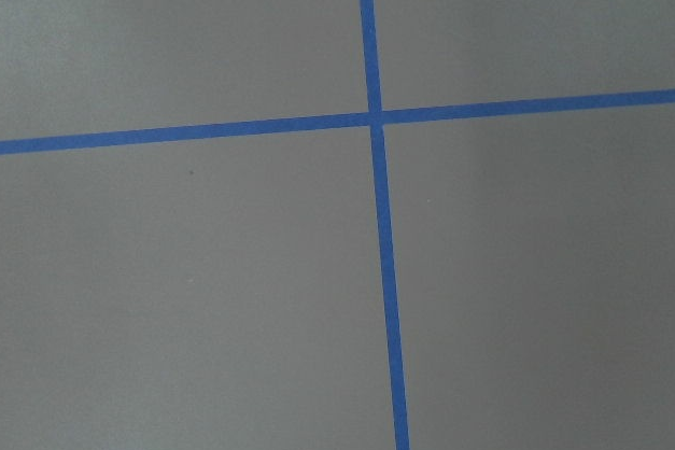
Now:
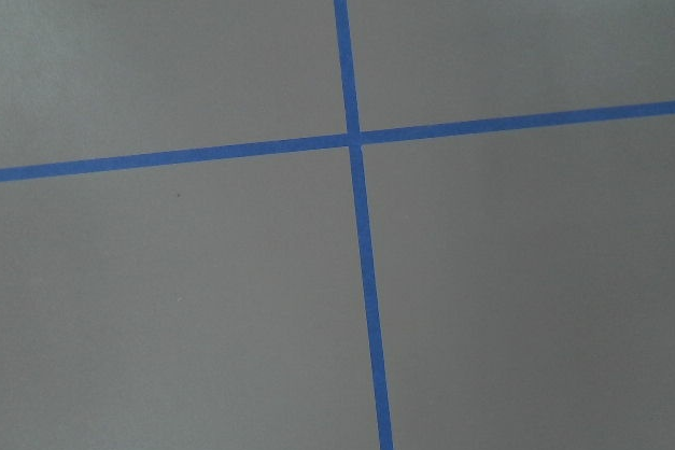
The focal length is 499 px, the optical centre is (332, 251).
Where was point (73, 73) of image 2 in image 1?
[83, 42]
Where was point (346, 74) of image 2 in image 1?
[368, 50]
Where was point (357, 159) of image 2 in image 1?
[379, 139]
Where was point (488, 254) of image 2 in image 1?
[512, 242]
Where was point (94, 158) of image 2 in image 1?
[103, 132]
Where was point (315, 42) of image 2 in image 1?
[338, 15]
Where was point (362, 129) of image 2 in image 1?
[384, 108]
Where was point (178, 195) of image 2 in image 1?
[190, 172]
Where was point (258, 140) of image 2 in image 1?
[276, 117]
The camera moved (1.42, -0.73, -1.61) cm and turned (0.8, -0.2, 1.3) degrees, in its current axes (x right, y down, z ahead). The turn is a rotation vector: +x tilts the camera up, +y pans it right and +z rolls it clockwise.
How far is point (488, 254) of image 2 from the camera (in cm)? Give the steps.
In image 1: (512, 242)
Lens distortion: small
With the camera's turn undone = (512, 242) rotated by (-0.8, 0.2, -1.3) degrees = (514, 245)
Disparity in x = 514 − 488 = 26 px
Pixels from centre = 514 − 332 = 182 px
Depth = (focal length × move right − pixels from centre × move ahead) / disparity = (499 × 1.42 − 182 × (-1.61)) / 26 = (708.58 − (-293.02)) / 26 = 1001.6 / 26 = 38.5 cm
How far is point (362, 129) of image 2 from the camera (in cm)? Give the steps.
In image 1: (384, 108)
Lens distortion: small
With the camera's turn undone = (384, 108) rotated by (-0.8, 0.2, -1.3) degrees = (382, 114)
Disparity in x = 382 − 362 = 20 px
Pixels from centre = 382 − 332 = 50 px
Depth = (focal length × move right − pixels from centre × move ahead) / disparity = (499 × 1.42 − 50 × (-1.61)) / 20 = (708.58 − (-80.5)) / 20 = 789.08 / 20 = 39.5 cm
